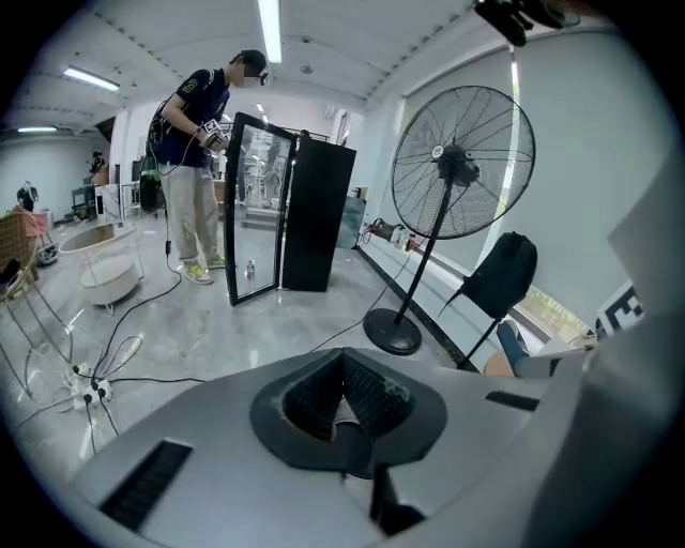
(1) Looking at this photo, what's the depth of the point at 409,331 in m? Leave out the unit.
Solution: 0.99
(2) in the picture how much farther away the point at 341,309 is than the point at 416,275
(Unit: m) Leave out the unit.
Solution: 0.27
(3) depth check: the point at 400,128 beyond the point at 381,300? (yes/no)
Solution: yes
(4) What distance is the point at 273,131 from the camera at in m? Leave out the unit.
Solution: 0.63
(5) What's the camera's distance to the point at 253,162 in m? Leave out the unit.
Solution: 0.64
